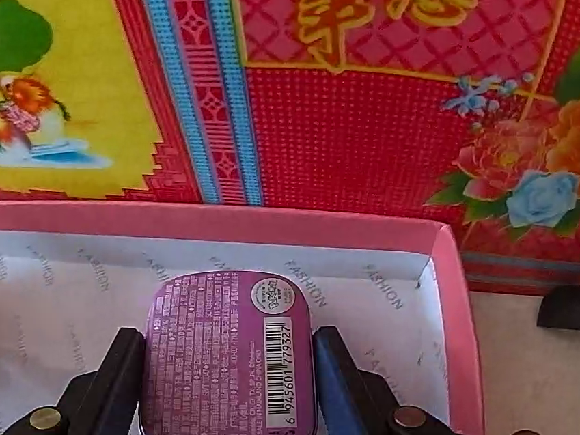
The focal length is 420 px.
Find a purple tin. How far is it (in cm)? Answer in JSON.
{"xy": [227, 391], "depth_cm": 10.0}
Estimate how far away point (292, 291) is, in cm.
11.9
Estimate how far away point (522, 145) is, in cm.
8.1
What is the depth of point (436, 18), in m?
0.064
